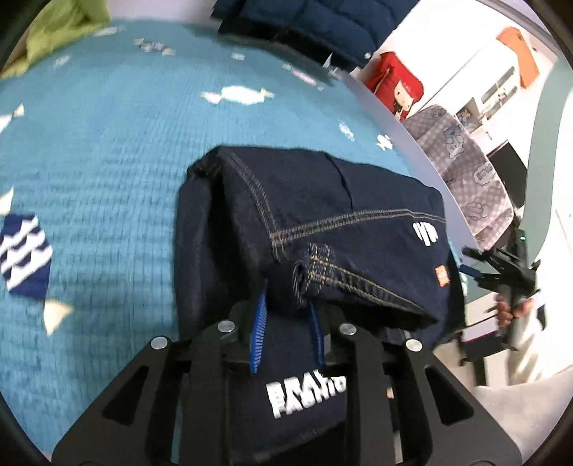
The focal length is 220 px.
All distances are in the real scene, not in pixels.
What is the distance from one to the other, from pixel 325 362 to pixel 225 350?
0.035 m

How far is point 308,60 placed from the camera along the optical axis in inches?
34.43

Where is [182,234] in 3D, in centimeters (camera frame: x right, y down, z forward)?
(-8.8, 0.3, 17.0)

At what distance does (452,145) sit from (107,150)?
2.758ft

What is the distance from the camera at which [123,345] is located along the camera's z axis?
4.17 inches

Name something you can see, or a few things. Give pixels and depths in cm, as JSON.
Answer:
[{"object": "checked patterned cloth", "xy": [465, 172], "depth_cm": 51.5}, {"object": "red bag", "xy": [394, 82], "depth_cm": 93.1}, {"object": "teal quilted bed cover", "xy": [107, 161], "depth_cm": 16.3}]

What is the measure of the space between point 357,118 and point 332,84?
0.295 m

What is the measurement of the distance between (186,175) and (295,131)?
24.3 cm

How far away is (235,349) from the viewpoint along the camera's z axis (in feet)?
0.223

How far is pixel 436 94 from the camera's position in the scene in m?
1.195

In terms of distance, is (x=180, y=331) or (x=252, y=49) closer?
(x=180, y=331)

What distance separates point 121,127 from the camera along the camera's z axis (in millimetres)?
190

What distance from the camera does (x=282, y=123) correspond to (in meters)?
0.366

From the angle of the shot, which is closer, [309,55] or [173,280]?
[173,280]

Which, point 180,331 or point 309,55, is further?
point 309,55

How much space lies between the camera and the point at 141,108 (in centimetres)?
21.9

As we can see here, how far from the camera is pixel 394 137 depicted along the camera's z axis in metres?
0.695

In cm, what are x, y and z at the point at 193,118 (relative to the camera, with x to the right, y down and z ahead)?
(-13.0, -15.8, 26.0)
